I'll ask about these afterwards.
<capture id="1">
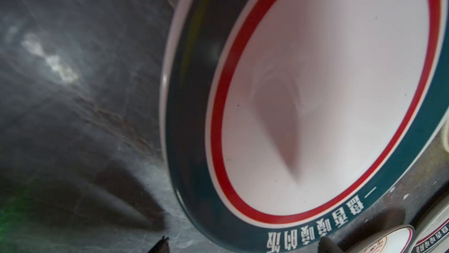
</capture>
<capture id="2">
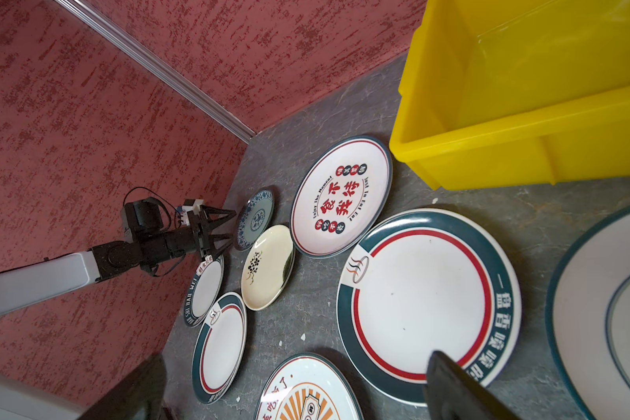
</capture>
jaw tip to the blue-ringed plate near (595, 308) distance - 22.4 cm
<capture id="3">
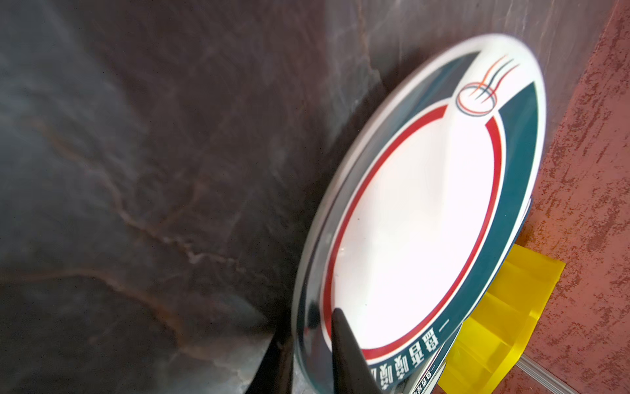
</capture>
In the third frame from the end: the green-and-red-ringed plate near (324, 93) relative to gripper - right by 4.1 cm; up by 6.7 cm; forward by 3.1 cm
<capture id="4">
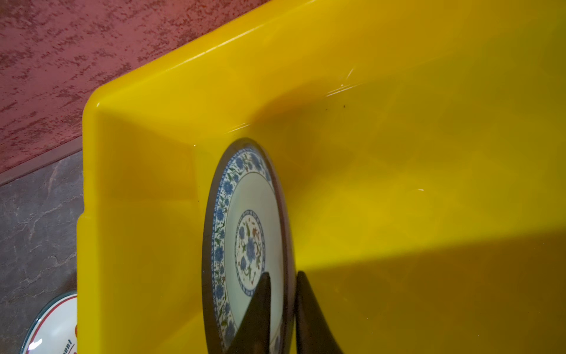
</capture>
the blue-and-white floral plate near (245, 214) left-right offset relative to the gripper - left by 2.2 cm
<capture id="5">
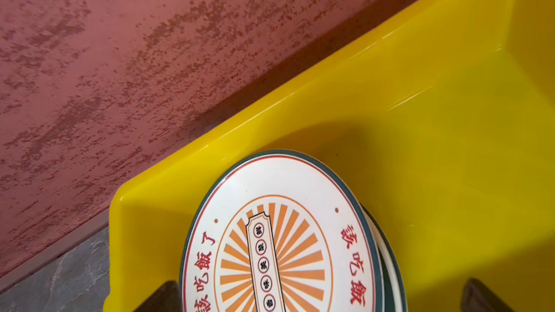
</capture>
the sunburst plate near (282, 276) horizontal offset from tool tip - left by 2.3 cm
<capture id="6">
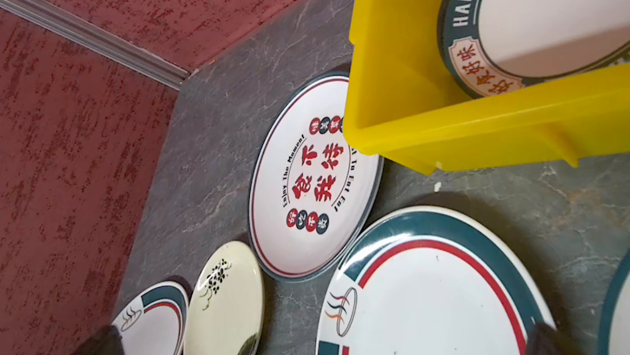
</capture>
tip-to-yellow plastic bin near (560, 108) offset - right by 10.3 cm; up by 1.5 cm; forward by 8.9 cm
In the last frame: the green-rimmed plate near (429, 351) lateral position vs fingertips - right by 7.6 cm
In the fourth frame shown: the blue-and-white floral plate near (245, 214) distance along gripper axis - 4.5 cm
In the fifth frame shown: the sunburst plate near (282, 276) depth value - 22.6 cm
